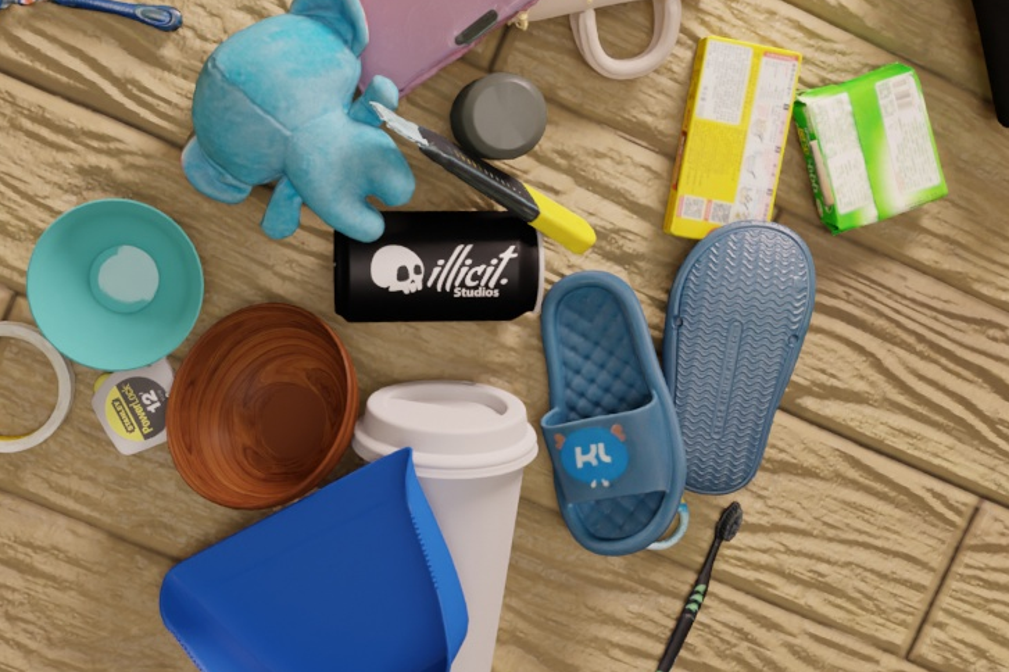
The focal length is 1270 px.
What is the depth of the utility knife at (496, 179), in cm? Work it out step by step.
Edge pixels: (369, 104), (593, 243)
Real size across the view ≈ 18.0 cm
Size in pixels = √((593 − 369)² + (243 − 104)²) = 264 px
Distance from the camera = focal length × real size / size in pixels = 1270 × 18.0 / 264 = 86.6 cm
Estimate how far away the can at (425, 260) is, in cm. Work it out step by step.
Edge pixels: (334, 266), (542, 266)
Real size across the view ≈ 15.0 cm
Size in pixels = 542 − 334 = 208 px
Distance from the camera = focal length × real size / size in pixels = 1270 × 15.0 / 208 = 91.6 cm
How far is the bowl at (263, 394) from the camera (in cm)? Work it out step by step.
Edge pixels: (265, 302), (265, 509)
Real size across the view ≈ 14.8 cm
Size in pixels = 509 − 302 = 207 px
Distance from the camera = focal length × real size / size in pixels = 1270 × 14.8 / 207 = 90.8 cm
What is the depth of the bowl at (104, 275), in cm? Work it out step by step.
Edge pixels: (25, 285), (204, 285)
Real size across the view ≈ 12.8 cm
Size in pixels = 204 − 25 = 179 px
Distance from the camera = focal length × real size / size in pixels = 1270 × 12.8 / 179 = 90.8 cm
